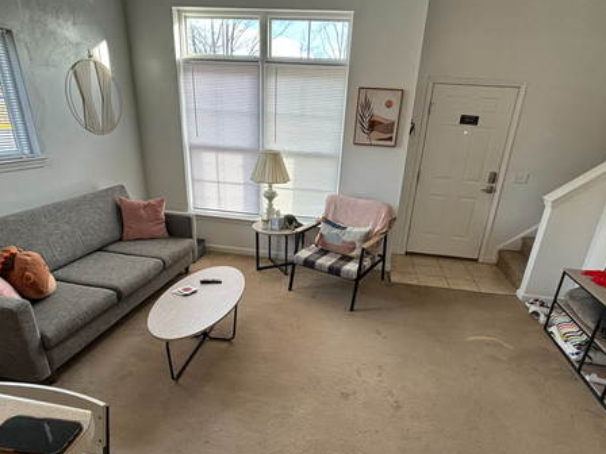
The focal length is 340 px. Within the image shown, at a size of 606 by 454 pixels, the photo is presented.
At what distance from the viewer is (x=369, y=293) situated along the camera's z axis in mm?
3172

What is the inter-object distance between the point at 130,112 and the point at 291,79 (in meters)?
1.67

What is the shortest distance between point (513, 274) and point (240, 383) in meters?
2.96

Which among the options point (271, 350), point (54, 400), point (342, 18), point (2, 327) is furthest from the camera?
point (342, 18)

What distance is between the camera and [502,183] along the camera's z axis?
3715mm

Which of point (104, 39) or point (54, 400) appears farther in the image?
point (104, 39)

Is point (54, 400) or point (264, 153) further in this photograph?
point (264, 153)

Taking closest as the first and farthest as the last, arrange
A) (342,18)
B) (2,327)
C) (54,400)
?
(54,400)
(2,327)
(342,18)

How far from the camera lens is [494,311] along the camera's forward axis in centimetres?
292

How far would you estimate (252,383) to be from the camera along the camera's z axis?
6.70ft

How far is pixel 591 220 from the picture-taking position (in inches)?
112

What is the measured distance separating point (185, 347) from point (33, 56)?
2391 mm

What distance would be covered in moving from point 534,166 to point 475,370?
8.33ft

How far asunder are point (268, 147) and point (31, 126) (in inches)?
75.3

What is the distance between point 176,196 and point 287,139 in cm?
141

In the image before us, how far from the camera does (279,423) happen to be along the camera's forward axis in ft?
5.82

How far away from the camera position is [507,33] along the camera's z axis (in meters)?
3.31

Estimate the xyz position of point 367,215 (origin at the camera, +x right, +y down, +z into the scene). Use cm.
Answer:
(63, -11, 327)

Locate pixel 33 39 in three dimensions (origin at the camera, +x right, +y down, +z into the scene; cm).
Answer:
(-195, -135, 258)

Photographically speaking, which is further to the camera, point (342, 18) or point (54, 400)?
point (342, 18)

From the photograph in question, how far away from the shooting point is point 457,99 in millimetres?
3584

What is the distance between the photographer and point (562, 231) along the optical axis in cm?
290

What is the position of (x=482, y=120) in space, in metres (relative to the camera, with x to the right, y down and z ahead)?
(1.92, -1.13, 3.60)
